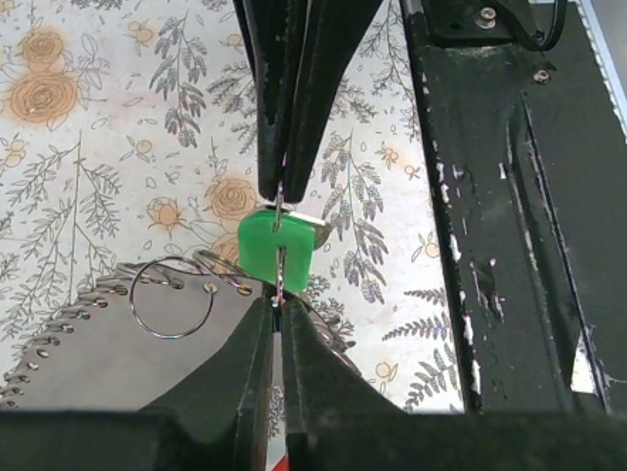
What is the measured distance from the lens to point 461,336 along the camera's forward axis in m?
0.29

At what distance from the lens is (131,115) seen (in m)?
0.33

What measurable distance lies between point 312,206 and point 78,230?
0.13 meters

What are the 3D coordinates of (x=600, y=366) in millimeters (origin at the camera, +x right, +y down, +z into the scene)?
(143, 65, 279)

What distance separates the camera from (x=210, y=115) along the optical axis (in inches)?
13.17

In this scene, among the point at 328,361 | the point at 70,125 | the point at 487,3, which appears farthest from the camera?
the point at 487,3

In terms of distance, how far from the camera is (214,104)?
33.8 centimetres

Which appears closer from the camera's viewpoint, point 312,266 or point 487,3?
point 312,266

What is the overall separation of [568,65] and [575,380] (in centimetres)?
20.4

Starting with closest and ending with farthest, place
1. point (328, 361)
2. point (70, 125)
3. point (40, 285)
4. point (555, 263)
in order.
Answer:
point (328, 361) < point (40, 285) < point (555, 263) < point (70, 125)

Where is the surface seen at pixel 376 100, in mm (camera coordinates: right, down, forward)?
(39, -84, 347)

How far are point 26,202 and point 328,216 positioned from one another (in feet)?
0.56

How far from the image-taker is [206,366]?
97 millimetres

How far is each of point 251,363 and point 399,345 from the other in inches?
7.63

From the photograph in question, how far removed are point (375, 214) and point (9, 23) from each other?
0.901 feet

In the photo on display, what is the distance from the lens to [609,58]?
14.52 inches

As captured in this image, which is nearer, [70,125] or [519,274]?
[519,274]

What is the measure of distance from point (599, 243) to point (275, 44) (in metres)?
0.26

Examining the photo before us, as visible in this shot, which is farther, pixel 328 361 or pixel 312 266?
pixel 312 266

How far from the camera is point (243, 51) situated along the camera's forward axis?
14.07 inches

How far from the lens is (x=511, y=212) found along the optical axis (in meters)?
0.32

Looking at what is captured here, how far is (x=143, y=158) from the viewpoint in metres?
0.32

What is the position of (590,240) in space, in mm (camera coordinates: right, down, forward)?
(153, 3, 310)
